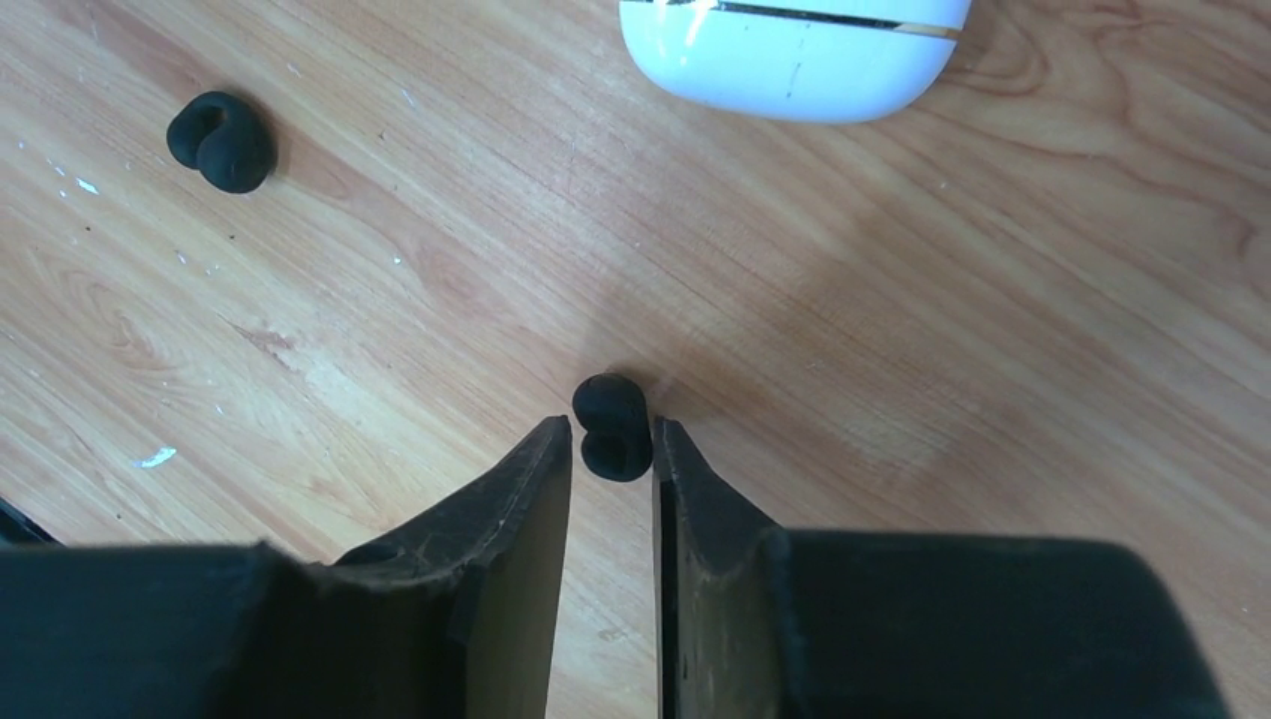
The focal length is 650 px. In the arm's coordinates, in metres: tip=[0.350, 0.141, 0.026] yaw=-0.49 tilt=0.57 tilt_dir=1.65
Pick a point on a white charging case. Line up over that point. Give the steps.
White charging case: at (805, 60)
Going straight down, the gripper lands at: (603, 432)
Offset right in the picture ≈ 0.040 m
Offset up in the picture ≈ 0.078 m
Picture right, in the arm's axes = (cos(yaw), sin(yaw)) = (cos(-0.49), sin(-0.49)) = (0.882, -0.471)
Picture up, in the arm's axes = (-sin(yaw), cos(yaw)) = (0.471, 0.882)
Move = offset right × picture right + offset up × picture up = 0.040 × (0.882, -0.471) + 0.078 × (0.471, 0.882) = (0.072, 0.050) m
Target = tip + move = (0.350, 0.141) + (0.072, 0.050) = (0.422, 0.191) m
Length of the move = √(0.072² + 0.050²) = 0.088 m
Lined up to begin with (within 0.02 m)? 0.088 ≥ 0.02, so no
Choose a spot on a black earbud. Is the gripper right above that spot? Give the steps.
Black earbud: at (218, 134)
Going straight down, the gripper lands at: (603, 432)
Offset right in the picture ≈ -0.098 m
Offset up in the picture ≈ 0.065 m
Picture right, in the arm's axes = (cos(yaw), sin(yaw)) = (cos(-0.49), sin(-0.49)) = (0.882, -0.471)
Picture up, in the arm's axes = (-sin(yaw), cos(yaw)) = (0.471, 0.882)
Move = offset right × picture right + offset up × picture up = -0.098 × (0.882, -0.471) + 0.065 × (0.471, 0.882) = (-0.056, 0.103) m
Target = tip + move = (0.350, 0.141) + (-0.056, 0.103) = (0.294, 0.244) m
Length of the move = √((-0.056)² + 0.103²) = 0.117 m
Lined up (within 0.02 m)? 0.117 ≥ 0.02, so no
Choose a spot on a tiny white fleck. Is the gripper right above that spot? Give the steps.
Tiny white fleck: at (165, 453)
Going straight down, the gripper lands at: (603, 432)
Offset right in the picture ≈ -0.188 m
Offset up in the picture ≈ -0.053 m
Picture right, in the arm's axes = (cos(yaw), sin(yaw)) = (cos(-0.49), sin(-0.49)) = (0.882, -0.471)
Picture up, in the arm's axes = (-sin(yaw), cos(yaw)) = (0.471, 0.882)
Move = offset right × picture right + offset up × picture up = -0.188 × (0.882, -0.471) + (-0.053) × (0.471, 0.882) = (-0.191, 0.042) m
Target = tip + move = (0.350, 0.141) + (-0.191, 0.042) = (0.159, 0.183) m
Length of the move = √((-0.191)² + 0.042²) = 0.196 m
Lined up (within 0.02 m)? 0.196 ≥ 0.02, so no
